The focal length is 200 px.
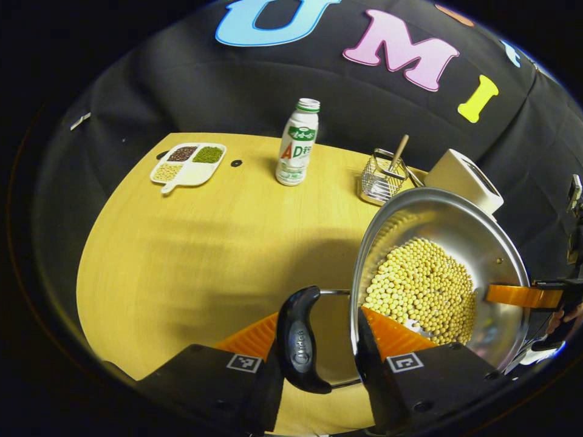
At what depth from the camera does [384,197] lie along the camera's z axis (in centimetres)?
39.2

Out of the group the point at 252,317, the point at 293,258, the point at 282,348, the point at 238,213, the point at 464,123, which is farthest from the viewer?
the point at 464,123

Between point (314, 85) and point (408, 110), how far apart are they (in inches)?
13.48

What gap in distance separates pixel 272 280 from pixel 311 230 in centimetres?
12.4

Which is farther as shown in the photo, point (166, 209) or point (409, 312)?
point (166, 209)

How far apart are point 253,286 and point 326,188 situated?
28.2cm

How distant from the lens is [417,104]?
46.1cm

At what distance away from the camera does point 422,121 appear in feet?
1.695

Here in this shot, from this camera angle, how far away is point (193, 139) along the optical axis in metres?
0.489

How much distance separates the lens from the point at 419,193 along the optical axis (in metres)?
0.185

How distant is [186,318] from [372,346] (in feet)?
0.818

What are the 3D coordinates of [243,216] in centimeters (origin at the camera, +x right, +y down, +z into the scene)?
(-8.7, -0.3, 34.2)

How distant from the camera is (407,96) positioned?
442 millimetres

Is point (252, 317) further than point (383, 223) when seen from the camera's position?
Yes

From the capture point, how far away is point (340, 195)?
41.7cm

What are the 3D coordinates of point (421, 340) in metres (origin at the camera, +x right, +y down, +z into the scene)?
(0.067, 0.077, 0.067)

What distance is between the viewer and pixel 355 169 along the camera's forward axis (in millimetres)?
500

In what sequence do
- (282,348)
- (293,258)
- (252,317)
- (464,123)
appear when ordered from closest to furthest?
(282,348) < (252,317) < (293,258) < (464,123)

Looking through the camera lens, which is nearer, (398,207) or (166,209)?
(398,207)

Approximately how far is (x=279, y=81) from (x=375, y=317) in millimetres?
639

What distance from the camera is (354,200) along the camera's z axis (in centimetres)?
41.3

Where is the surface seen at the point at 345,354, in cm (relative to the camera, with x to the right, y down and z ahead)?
(6.6, 21.6, 20.1)

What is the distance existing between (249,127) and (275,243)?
473 mm
